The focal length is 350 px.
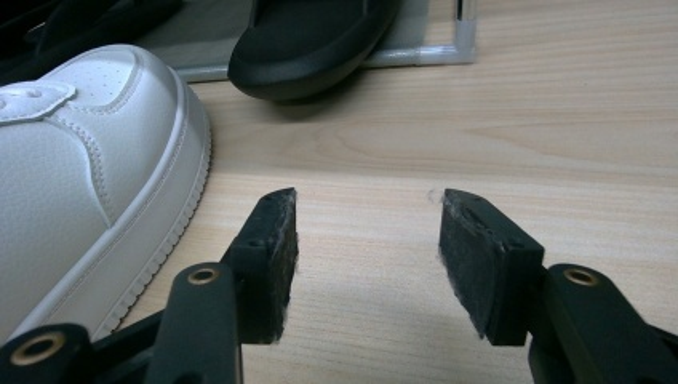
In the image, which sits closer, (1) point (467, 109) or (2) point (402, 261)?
(2) point (402, 261)

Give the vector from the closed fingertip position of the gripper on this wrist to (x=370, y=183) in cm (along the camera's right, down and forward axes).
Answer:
(0.6, -1.1, 5.4)

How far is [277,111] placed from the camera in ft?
0.741

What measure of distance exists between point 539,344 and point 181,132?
0.579 feet

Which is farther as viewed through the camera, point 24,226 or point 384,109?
point 384,109

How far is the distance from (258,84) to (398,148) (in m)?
0.082

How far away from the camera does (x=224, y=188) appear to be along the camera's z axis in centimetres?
18.5

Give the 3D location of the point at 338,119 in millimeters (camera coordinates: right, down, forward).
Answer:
(0, -43, 206)

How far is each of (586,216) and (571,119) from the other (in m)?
0.060

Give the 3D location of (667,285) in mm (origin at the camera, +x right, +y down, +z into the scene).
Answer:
(106, 30, 111)

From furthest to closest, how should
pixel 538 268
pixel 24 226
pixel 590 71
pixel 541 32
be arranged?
pixel 541 32 → pixel 590 71 → pixel 24 226 → pixel 538 268

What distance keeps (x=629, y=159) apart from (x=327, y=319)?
0.142 m

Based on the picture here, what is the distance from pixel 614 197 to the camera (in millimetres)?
135

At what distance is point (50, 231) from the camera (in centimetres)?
11.7

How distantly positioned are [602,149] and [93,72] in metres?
0.245

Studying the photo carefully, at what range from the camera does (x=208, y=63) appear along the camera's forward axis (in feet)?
0.924

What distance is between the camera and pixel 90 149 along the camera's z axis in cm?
13.7

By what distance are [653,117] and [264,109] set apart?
0.680 ft

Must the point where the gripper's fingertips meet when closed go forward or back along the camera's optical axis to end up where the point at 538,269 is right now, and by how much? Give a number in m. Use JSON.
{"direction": "back", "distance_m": 0.045}

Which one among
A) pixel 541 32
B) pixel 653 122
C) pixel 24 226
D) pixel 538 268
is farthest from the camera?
pixel 541 32

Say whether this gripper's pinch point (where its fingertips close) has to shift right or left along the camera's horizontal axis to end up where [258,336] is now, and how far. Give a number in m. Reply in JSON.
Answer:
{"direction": "left", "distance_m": 0.026}

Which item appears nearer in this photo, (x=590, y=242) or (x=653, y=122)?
(x=590, y=242)

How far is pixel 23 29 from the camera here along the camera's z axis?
0.339 meters

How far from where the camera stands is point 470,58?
0.213 m

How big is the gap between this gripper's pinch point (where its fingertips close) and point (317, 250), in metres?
0.043

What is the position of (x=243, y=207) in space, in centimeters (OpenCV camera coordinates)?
(-4.7, 0.8, 17.3)

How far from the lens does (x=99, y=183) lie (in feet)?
0.442
